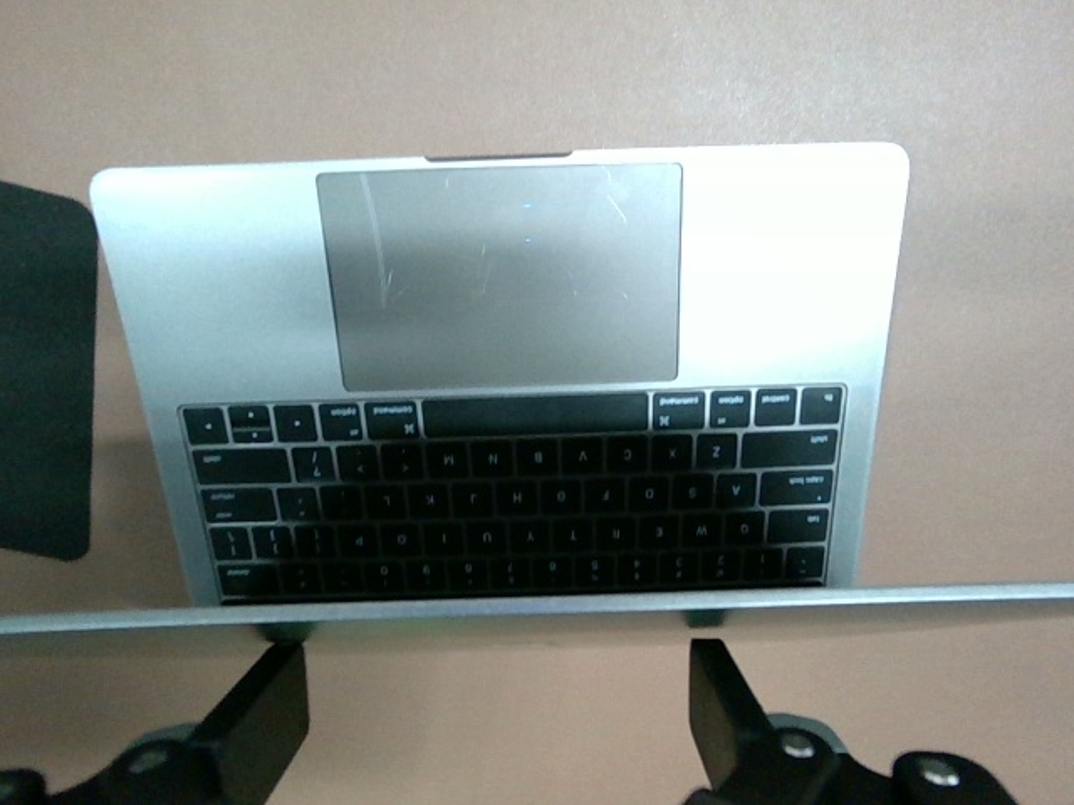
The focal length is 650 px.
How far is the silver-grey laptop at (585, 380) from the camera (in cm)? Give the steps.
Real size ≈ 30.3 cm
Edges: (142, 397), (882, 370)
Size in the image = √((882 − 142)² + (397 − 370)²) = 740 px
Depth = focal length × real size ÷ size in the image = 650 × 30.3 ÷ 740 = 26.6 cm
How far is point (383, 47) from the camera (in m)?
0.23
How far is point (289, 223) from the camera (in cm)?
24.5
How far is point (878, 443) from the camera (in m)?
0.28
